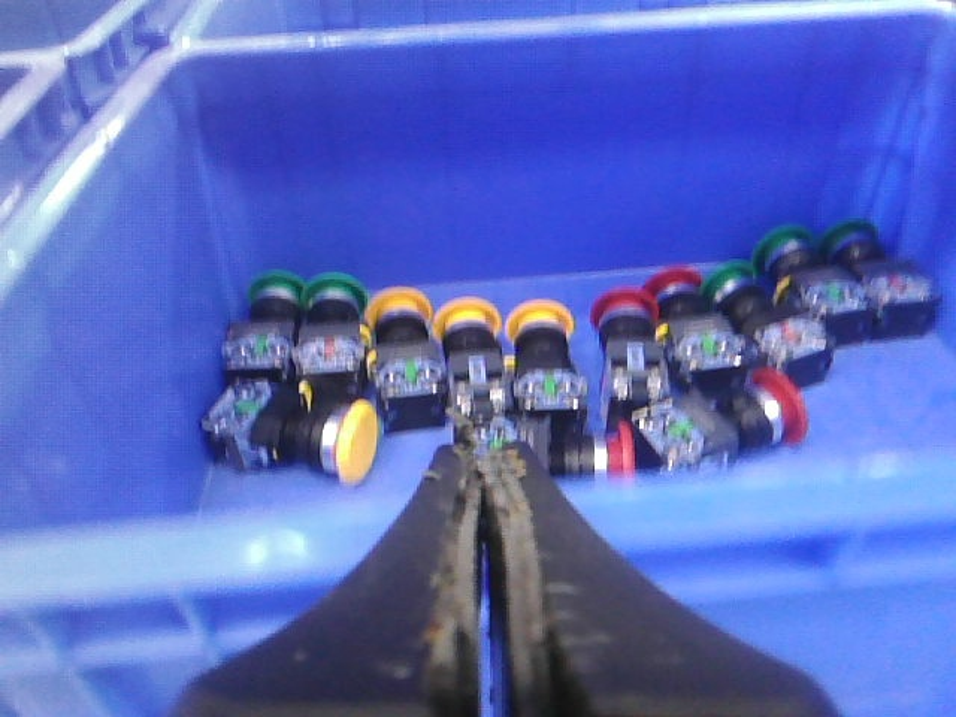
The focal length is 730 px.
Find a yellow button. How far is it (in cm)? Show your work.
Location: (356, 444)
Opposite edges: (349, 482), (364, 400)
Size in the image = √((364 − 349)² + (482 − 400)²) = 83 px
True size ≈ 3.8 cm
Distance from the camera = focal length × true size / size in the image = 730 × 3.8 / 83 = 33.4 cm
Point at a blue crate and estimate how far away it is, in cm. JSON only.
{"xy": [556, 157], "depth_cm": 42.4}
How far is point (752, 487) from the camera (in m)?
0.141
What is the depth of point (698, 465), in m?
0.331
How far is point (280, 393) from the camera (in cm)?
35.7
